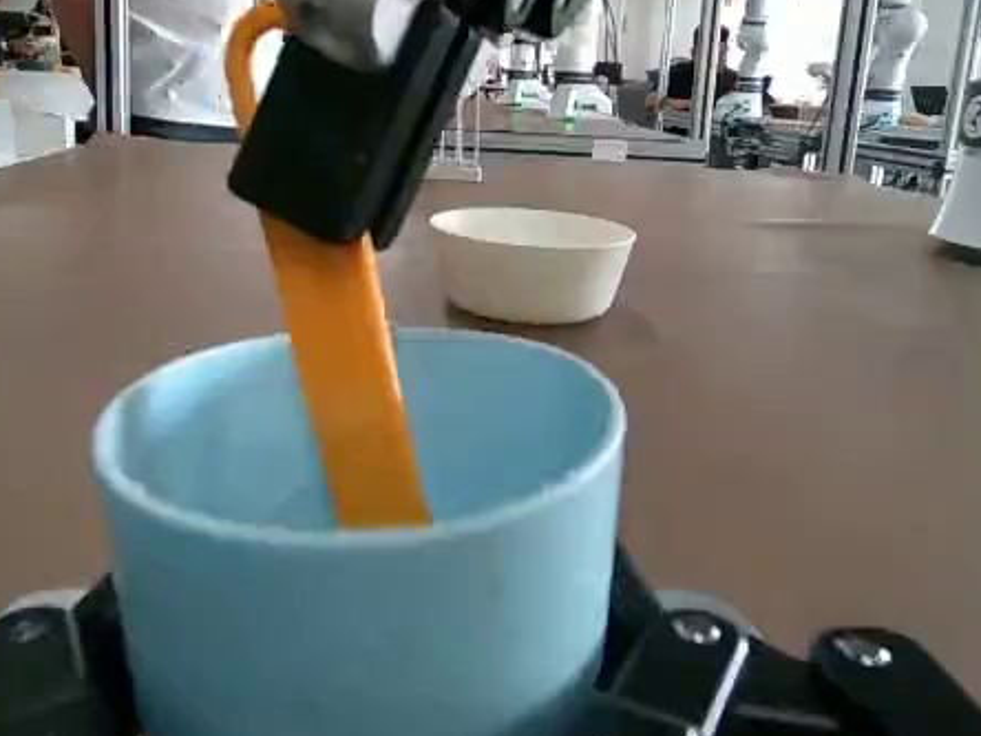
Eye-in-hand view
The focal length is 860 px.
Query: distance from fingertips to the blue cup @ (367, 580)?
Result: The fingertips are 7.4 cm from the blue cup @ (367, 580).
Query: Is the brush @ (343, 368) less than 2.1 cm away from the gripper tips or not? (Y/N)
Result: N
